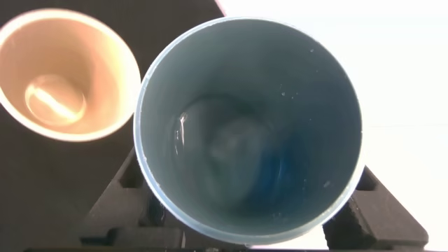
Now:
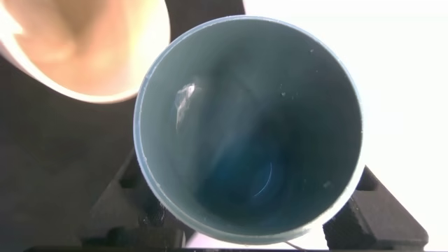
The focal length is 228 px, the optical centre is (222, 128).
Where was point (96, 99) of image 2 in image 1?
[96, 135]
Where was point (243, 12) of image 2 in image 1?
hidden
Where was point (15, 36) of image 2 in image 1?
[46, 111]
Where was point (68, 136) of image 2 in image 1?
[103, 177]
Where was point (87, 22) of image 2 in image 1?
[90, 82]
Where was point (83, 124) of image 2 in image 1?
[113, 164]
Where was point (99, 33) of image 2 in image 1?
[99, 87]
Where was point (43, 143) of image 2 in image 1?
[85, 187]
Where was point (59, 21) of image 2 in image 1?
[72, 89]
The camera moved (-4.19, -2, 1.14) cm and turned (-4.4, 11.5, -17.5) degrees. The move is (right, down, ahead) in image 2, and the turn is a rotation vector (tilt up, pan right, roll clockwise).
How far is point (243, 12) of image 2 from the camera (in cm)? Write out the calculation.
In image 1: hidden, so can't triangulate
Depth ≈ 35.7 cm
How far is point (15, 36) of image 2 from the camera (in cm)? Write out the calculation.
In image 1: (46, 111)
Lens distortion: small
Without the rotation = (46, 111) rotated by (4.4, -11.5, 17.5) degrees = (-25, 16)
Shift in x = -25 - 15 = -40 px
Pixels from centre = -25 - 222 = -247 px
Depth = (focal length · move right - pixels from centre · move ahead) / shift = (228 · (-4.19) - (-247) · 1.14) / (-40) = (-955.32 - (-281.58)) / (-40) = -673.74 / (-40) = 16.8 cm
